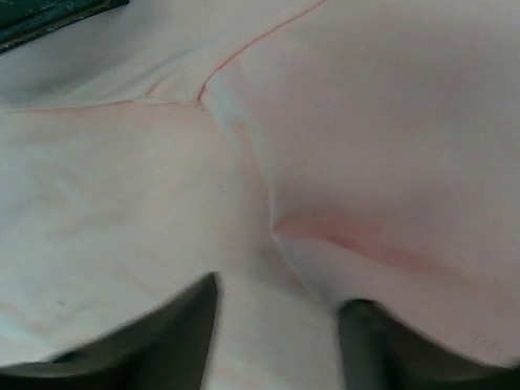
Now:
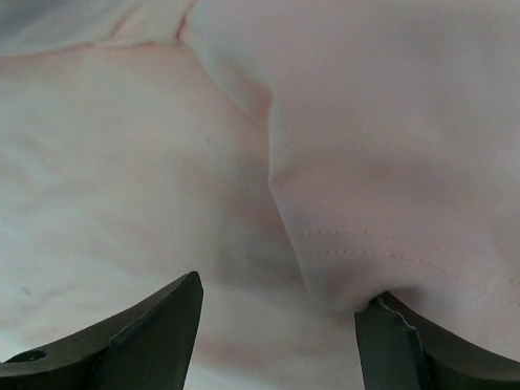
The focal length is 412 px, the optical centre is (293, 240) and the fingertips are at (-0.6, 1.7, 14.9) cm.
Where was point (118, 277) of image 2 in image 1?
[138, 296]
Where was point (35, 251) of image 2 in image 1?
[71, 269]
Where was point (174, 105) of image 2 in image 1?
[193, 154]
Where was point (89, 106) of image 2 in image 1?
[125, 150]
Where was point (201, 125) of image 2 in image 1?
[214, 172]
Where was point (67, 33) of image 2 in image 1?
[112, 91]
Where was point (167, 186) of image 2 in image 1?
[183, 221]
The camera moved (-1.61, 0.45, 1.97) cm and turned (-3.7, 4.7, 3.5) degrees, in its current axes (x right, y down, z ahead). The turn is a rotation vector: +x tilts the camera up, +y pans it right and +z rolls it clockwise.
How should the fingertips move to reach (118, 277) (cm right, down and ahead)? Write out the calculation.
Match in image 1: (138, 296)
Lens distortion: small, but the parallax is too slight for a reliable depth
Depth ≈ 18.5 cm
Right of the camera = (x - centre x) * depth / focal length = (118 - 293) * 18.5 / 412 = -7.9 cm
Down from the camera = (y - centre y) * depth / focal length = (277 - 240) * 18.5 / 412 = 1.7 cm
From the fingertips = (right, down, depth) - fingertips = (-7.9, 1.7, 18.5) - (-0.6, 1.7, 14.9) = (-7.3, 0.0, 3.6) cm
Between the fingers? no
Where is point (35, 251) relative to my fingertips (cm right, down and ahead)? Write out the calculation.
Match in image 1: (71, 269)
Lens distortion: small
With the camera's turn undone = (71, 269) rotated by (3.7, -4.7, -3.5) degrees = (28, 258)
Disparity in x = 28 - 35 = -7 px, too small to triangulate
Depth ≈ 19.6 cm
Right of the camera ≈ -12.5 cm
Down from the camera ≈ 0.5 cm
From the fingertips = (right, down, depth) - fingertips = (-12.5, 0.5, 19.6) - (-0.6, 1.7, 14.9) = (-11.9, -1.2, 4.7) cm
Between the fingers? no
